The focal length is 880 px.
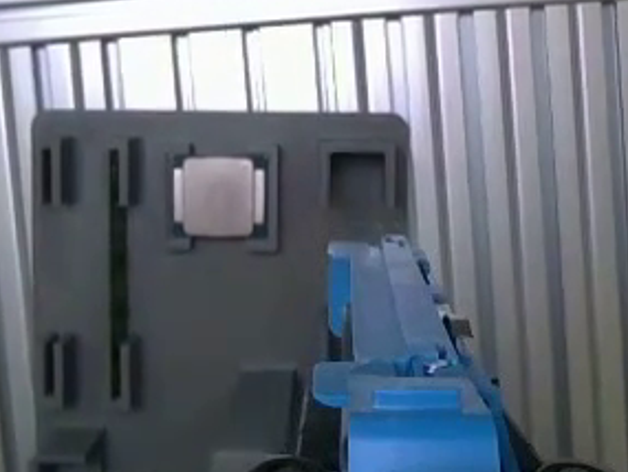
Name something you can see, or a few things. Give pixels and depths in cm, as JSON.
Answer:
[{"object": "grey holder", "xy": [102, 340], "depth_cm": 48.8}, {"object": "little silver chip", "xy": [219, 197], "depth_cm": 46.9}]

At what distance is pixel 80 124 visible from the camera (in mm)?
477

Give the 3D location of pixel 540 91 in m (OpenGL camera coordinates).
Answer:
(0.126, 0.080, -0.478)

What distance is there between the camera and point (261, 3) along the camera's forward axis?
474 millimetres

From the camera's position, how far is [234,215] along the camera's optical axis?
18.49 inches

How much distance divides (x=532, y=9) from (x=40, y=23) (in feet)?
0.895

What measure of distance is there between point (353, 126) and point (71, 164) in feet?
0.509

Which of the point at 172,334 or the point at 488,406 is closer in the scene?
the point at 488,406

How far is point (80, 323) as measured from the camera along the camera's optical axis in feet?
1.605

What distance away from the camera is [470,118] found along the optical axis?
18.90 inches

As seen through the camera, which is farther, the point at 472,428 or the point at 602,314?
the point at 602,314

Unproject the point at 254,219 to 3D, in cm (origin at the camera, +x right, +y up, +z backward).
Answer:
(-3.2, 0.9, -47.2)

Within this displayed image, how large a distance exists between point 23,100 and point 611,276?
1.123 feet

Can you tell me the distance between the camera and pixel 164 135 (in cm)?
47.7

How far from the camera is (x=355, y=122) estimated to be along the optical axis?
47.4 centimetres

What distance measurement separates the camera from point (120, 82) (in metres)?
0.481

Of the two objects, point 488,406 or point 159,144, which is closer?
point 488,406
